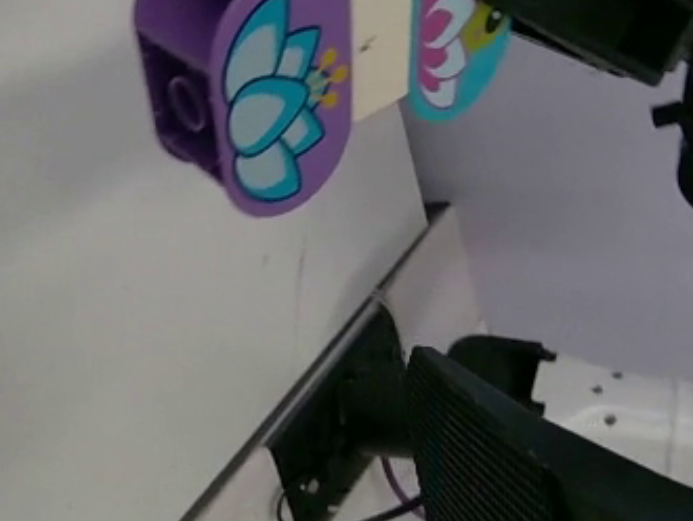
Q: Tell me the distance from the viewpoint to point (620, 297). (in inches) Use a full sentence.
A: Along the camera's viewing axis, point (620, 297) is 32.2 inches out.
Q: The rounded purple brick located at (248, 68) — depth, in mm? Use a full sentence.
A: The range from the camera to the rounded purple brick located at (248, 68) is 165 millimetres.
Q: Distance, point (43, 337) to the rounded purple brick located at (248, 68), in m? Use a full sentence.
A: The vector from point (43, 337) to the rounded purple brick located at (248, 68) has a length of 0.260 metres.
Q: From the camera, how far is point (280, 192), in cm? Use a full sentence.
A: The depth of point (280, 192) is 19.1 centimetres.
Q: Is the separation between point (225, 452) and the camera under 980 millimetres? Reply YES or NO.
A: YES
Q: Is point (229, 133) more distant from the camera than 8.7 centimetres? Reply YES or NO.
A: YES
